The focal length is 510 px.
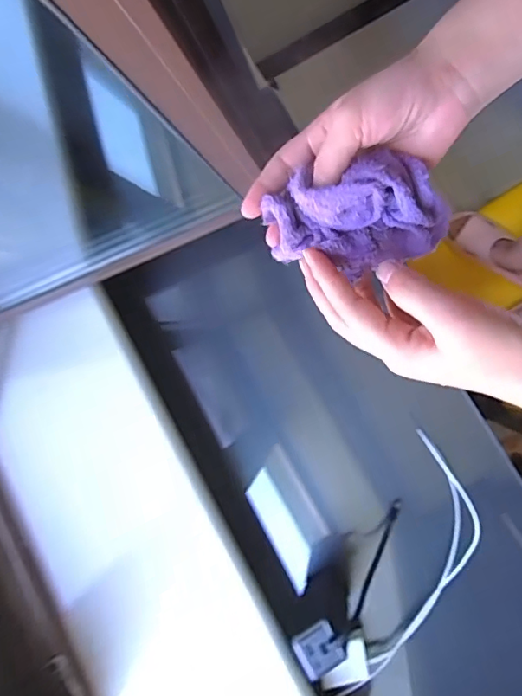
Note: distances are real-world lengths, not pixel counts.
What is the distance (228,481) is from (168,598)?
838mm

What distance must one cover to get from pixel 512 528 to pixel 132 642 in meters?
1.113

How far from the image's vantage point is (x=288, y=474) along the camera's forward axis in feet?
6.583

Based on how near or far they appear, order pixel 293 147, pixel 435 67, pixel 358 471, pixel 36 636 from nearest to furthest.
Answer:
1. pixel 435 67
2. pixel 293 147
3. pixel 36 636
4. pixel 358 471

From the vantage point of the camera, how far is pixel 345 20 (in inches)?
62.09

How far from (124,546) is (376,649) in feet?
1.650

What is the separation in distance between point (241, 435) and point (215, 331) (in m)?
0.393

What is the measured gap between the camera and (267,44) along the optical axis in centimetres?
159.6

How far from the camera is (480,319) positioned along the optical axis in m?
0.251

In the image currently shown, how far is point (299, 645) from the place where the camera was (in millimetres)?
733

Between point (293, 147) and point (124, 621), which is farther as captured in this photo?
point (124, 621)

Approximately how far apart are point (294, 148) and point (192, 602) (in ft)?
3.171

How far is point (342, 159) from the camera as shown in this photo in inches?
10.96

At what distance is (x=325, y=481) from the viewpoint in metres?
2.005

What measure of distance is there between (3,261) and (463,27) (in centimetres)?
68.8

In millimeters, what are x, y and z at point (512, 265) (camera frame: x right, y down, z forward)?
(586, -195, 1089)

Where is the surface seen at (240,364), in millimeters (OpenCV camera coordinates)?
(-50, 18, 2149)

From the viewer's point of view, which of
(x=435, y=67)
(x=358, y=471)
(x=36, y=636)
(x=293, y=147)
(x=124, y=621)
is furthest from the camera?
(x=358, y=471)

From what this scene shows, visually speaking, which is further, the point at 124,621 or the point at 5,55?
the point at 124,621

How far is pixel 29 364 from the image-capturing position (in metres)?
1.146

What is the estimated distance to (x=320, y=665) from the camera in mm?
722

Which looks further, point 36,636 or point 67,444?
point 67,444

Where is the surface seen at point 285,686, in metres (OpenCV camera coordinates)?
(0.063, 0.505, 0.992)
